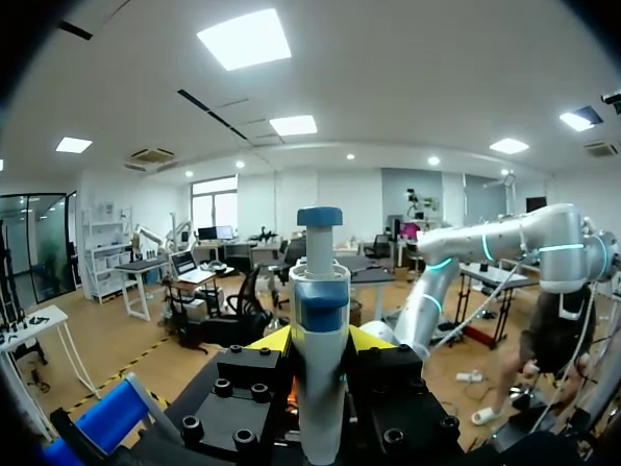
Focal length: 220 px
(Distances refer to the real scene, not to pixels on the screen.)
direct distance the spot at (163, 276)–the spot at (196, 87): 4.03 m.
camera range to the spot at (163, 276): 4.06 m.
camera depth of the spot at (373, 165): 4.93 m.
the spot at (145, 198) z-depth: 4.18 m.
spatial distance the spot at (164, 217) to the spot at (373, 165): 5.46 m.
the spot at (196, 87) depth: 1.63 m.
